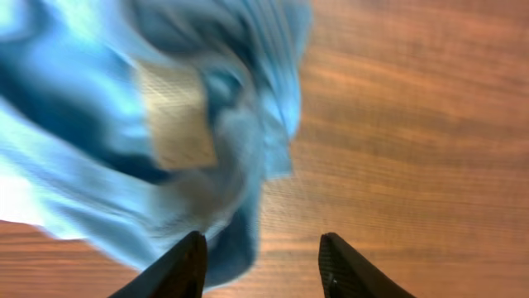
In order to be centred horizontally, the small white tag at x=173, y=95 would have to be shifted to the right.
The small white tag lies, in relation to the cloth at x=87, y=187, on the right side of it in the image.
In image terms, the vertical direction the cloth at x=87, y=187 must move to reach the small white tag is up.
